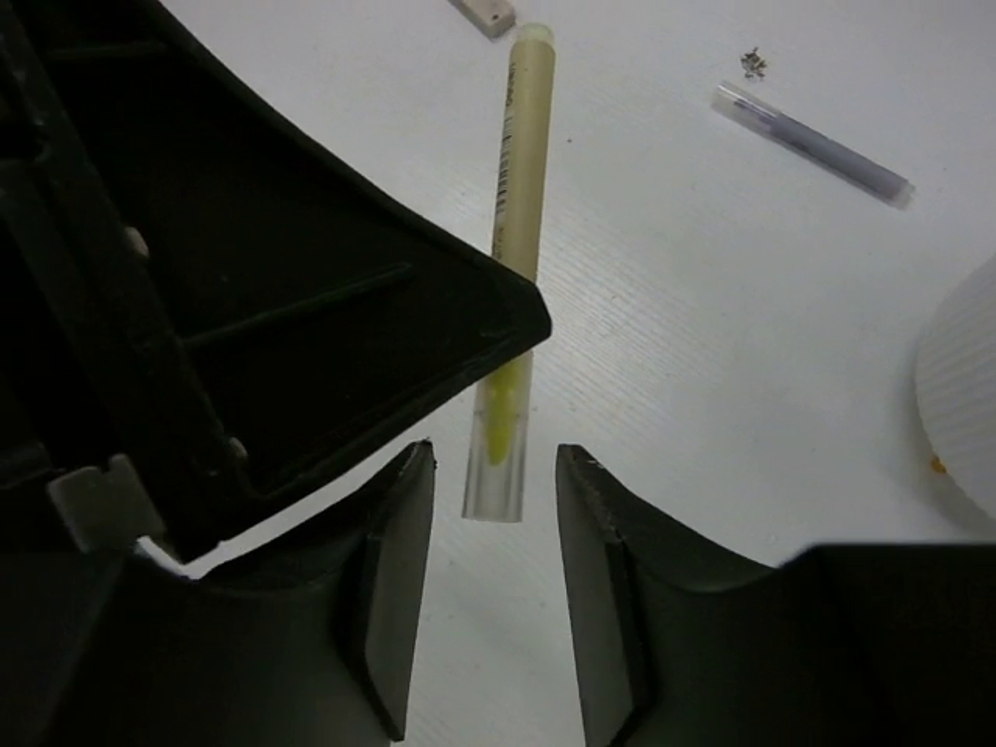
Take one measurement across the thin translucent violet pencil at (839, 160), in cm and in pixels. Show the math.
True span ≈ 12.1 cm
Endpoints: (715, 93), (909, 198)
Apparent span = √((909 − 715)² + (198 − 93)²) = 221 px
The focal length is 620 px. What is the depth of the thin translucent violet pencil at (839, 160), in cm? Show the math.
Distance = focal length × true span / apparent span = 620 × 12.1 / 221 = 33.9 cm
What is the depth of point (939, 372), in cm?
26.0
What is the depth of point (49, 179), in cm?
6.7
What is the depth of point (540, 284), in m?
0.341
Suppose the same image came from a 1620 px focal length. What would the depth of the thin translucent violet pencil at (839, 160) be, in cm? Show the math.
Distance = focal length × true span / apparent span = 1620 × 12.1 / 221 = 88.7 cm
